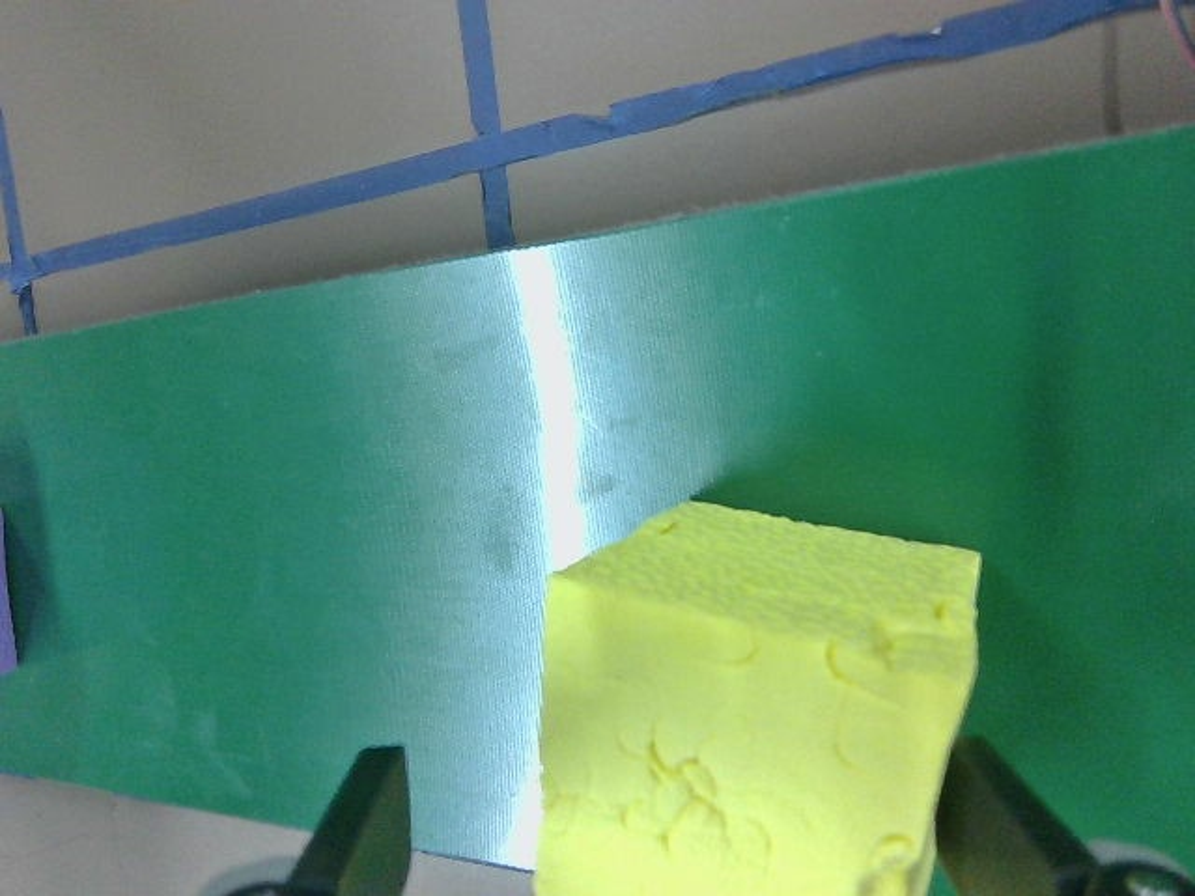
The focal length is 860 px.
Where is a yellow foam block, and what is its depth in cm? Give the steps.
Location: (757, 676)
Edge pixels: (544, 696), (962, 710)
Apparent size = sqrt((962 - 544)^2 + (710 - 696)^2) = 418 px
Actual size: about 5.9 cm
Distance = focal length * actual size / apparent size = 860 * 5.9 / 418 = 12.1 cm
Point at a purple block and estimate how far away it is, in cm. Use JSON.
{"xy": [6, 607], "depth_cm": 29.1}
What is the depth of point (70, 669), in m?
0.28
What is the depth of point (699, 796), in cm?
12.3
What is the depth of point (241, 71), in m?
0.30
